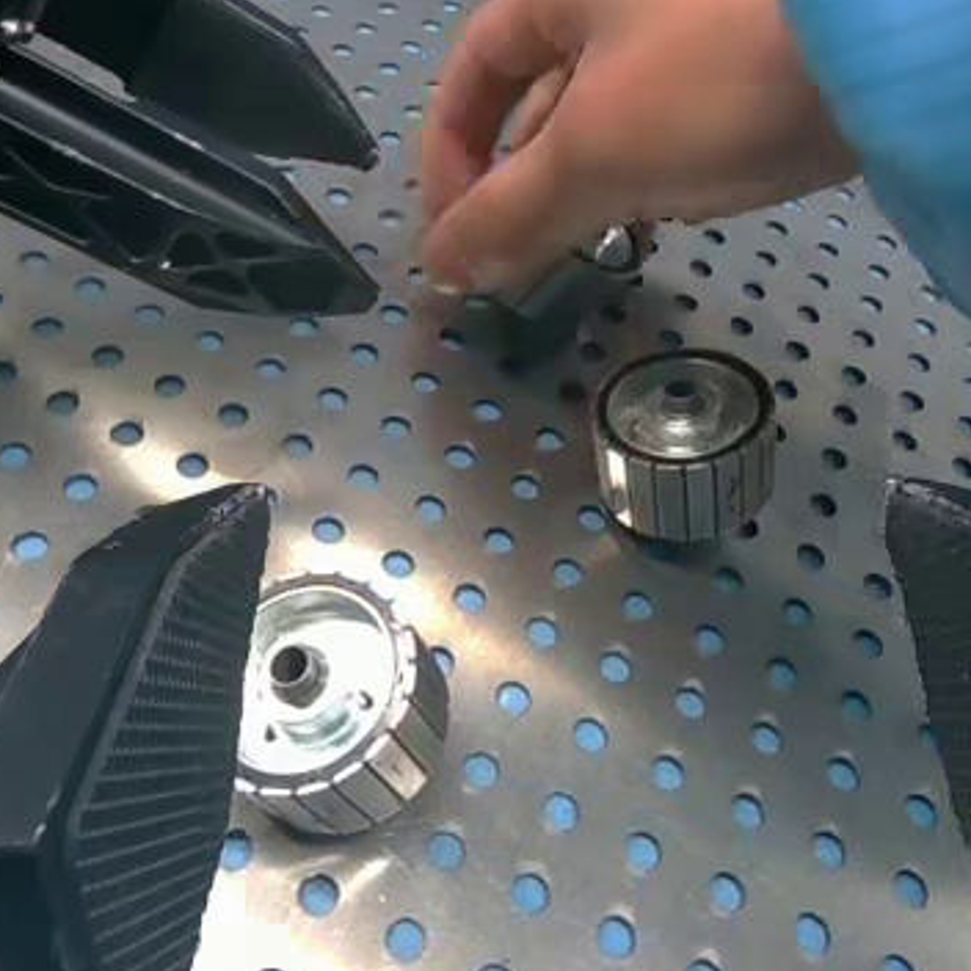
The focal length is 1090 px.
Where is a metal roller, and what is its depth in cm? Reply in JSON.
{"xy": [682, 420], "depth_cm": 22.5}
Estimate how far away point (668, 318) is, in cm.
28.4
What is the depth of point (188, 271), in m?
0.203
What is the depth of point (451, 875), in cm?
18.5
